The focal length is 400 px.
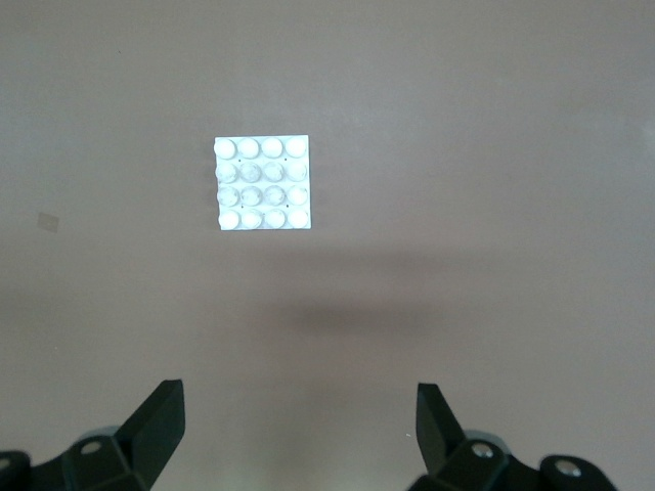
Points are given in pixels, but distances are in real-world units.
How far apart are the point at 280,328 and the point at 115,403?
292 mm

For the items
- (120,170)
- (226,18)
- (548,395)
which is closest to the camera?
(226,18)

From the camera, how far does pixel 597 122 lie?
530mm

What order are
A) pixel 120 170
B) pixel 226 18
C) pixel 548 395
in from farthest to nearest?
pixel 548 395 → pixel 120 170 → pixel 226 18

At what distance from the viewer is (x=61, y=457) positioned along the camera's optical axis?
11.3cm

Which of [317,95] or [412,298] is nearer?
[317,95]

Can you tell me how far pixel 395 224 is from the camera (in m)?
0.56

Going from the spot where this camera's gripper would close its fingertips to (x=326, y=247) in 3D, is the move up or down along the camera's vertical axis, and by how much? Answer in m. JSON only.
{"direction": "up", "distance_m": 0.060}

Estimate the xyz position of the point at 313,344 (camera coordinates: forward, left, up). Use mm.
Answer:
(590, 24, -145)

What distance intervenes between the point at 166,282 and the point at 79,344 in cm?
17.2

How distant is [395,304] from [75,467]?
1.659ft

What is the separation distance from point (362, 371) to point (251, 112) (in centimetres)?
40.8

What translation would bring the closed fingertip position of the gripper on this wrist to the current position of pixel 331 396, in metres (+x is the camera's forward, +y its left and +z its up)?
(0.438, -0.012, -0.168)

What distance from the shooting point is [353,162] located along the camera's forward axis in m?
0.55

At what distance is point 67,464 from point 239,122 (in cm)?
50.1

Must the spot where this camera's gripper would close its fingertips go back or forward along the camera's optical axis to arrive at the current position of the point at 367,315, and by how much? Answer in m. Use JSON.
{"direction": "forward", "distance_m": 0.417}

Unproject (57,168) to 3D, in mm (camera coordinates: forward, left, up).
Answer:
(558, 387, 112)

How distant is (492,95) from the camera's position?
20.79 inches

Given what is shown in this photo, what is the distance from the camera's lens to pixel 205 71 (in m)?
0.53

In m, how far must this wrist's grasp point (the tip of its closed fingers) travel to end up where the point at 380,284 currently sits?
0.42

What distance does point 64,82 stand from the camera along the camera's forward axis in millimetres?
538

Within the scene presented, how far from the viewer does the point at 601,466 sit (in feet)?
2.00

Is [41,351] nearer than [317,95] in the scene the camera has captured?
No

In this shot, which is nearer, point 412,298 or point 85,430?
point 412,298

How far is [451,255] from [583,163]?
218 mm

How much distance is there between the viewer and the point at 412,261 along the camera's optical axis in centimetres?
56.7

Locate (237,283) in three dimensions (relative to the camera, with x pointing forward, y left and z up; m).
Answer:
(0.578, 0.134, -0.054)
